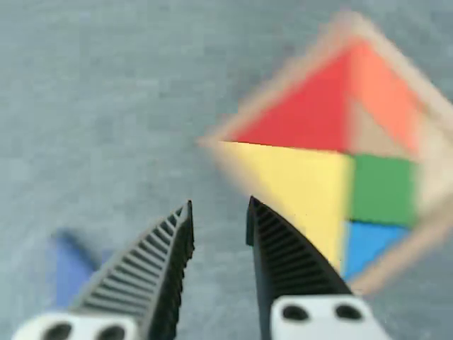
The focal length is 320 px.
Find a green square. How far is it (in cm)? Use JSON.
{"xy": [384, 180], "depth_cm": 17.1}
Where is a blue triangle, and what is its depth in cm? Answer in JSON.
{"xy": [370, 239], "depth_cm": 17.2}
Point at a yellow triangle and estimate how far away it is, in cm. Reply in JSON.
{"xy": [304, 183], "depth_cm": 17.1}
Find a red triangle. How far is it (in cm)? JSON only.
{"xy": [307, 120], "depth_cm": 17.4}
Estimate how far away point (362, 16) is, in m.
0.180
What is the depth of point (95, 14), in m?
0.190
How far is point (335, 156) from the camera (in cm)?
17.1
